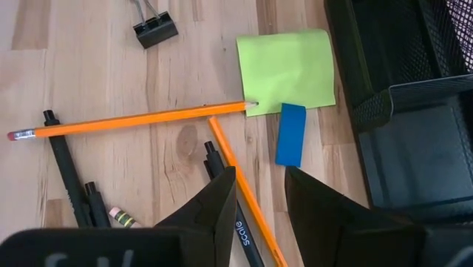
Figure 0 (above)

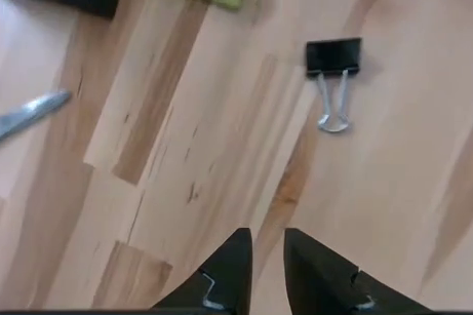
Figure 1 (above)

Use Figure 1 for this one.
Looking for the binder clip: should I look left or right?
right
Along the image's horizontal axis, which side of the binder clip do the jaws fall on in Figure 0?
right
